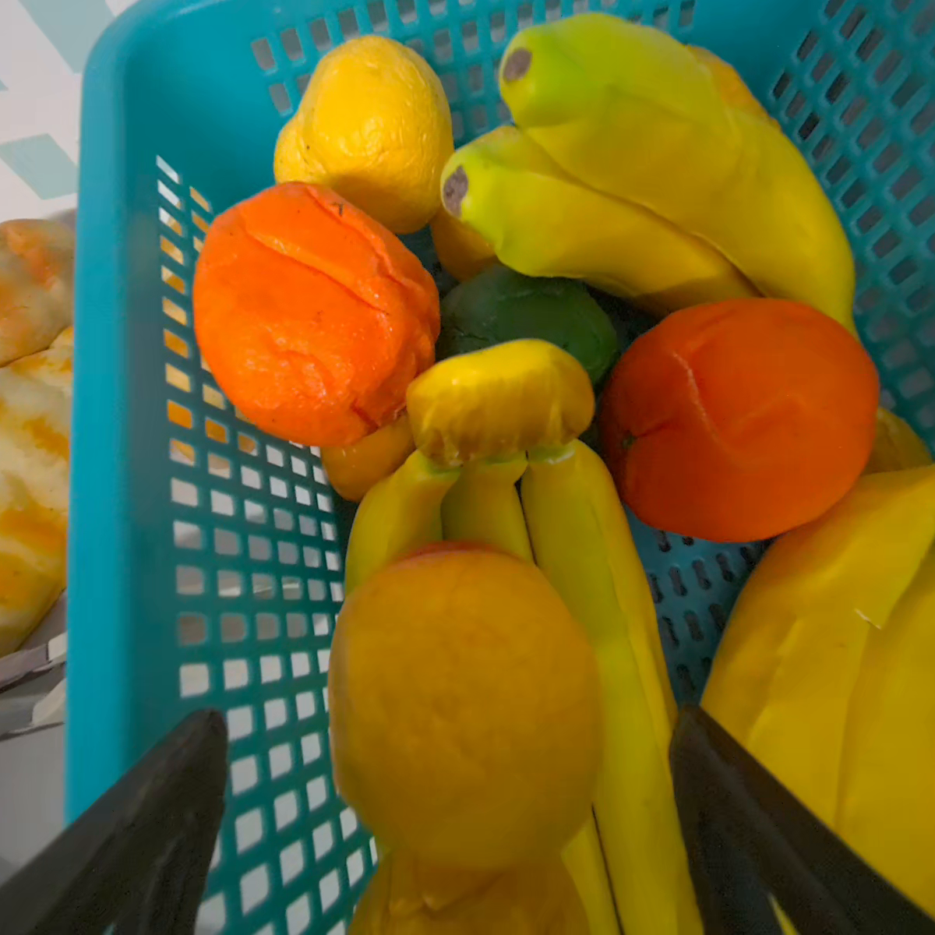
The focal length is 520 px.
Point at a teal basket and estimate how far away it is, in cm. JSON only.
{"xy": [118, 406], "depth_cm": 12.5}
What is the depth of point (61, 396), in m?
0.204
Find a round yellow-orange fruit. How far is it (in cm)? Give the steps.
Location: (465, 696)
Edges: (331, 714), (600, 699)
Size in the image = √((600 - 331)² + (714 - 699)²) = 269 px
Physical size ≈ 5.4 cm
Distance = focal length · physical size / size in the image = 520 · 5.4 / 269 = 10.4 cm
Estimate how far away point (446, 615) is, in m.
0.102
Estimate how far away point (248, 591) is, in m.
0.144
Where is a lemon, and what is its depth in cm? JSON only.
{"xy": [368, 129], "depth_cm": 16.6}
